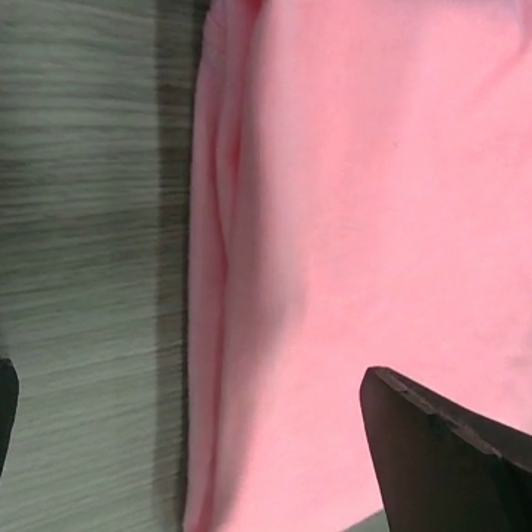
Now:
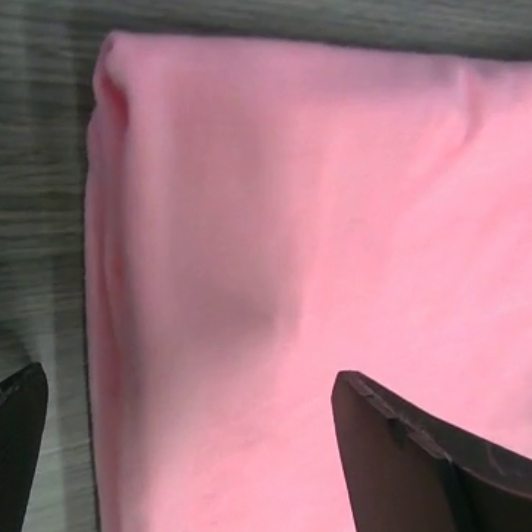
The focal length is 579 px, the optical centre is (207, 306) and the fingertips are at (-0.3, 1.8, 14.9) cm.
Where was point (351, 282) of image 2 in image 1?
[420, 187]
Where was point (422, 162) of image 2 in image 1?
[485, 68]
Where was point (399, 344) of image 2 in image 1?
[455, 254]
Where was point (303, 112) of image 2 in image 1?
[398, 2]
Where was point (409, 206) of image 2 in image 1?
[470, 115]
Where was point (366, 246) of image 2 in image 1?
[434, 151]
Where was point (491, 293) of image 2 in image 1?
out of view
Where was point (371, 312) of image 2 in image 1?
[433, 219]
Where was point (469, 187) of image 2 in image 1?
[520, 100]
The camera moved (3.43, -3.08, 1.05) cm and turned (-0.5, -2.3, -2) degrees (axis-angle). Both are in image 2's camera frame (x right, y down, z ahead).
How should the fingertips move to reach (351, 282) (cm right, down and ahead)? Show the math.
Same point in image 1: (420, 187)
Lens distortion: small
Without the rotation = (420, 187) rotated by (0.5, 2.3, 2) degrees = (451, 188)
Parallax in x = 451 - 351 = 100 px
Pixels from centre = 451 - 207 = 244 px
Depth = (focal length * move right - pixels from centre * move ahead) / parallax = (579 * 3.43 - 244 * 1.05) / 100 = (1985.97 - 256.2) / 100 = 1729.77 / 100 = 17.3 cm
Right of the camera = (x - centre x) * depth / focal length = (351 - 207) * 17.3 / 579 = 4.3 cm
Down from the camera = (y - centre y) * depth / focal length = (282 - 306) * 17.3 / 579 = -0.7 cm
From the fingertips = (right, down, depth) - fingertips = (4.3, -0.7, 17.3) - (-0.3, 1.8, 14.9) = (4.6, -2.5, 2.4) cm
Between the fingers? no
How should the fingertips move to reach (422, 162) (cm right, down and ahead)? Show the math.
Same point in image 1: (485, 68)
Lens distortion: small
Without the rotation = (485, 68) rotated by (0.5, 2.3, 2) degrees = (524, 68)
Parallax in x = 524 - 422 = 102 px
Pixels from centre = 524 - 207 = 317 px
Depth = (focal length * move right - pixels from centre * move ahead) / parallax = (579 * 3.43 - 317 * 1.05) / 102 = (1985.97 - 332.85) / 102 = 1653.12 / 102 = 16.2 cm
Right of the camera = (x - centre x) * depth / focal length = (422 - 207) * 16.2 / 579 = 6.0 cm
Down from the camera = (y - centre y) * depth / focal length = (162 - 306) * 16.2 / 579 = -4.0 cm
From the fingertips = (right, down, depth) - fingertips = (6.0, -4.0, 16.2) - (-0.3, 1.8, 14.9) = (6.3, -5.8, 1.3) cm
Between the fingers? no
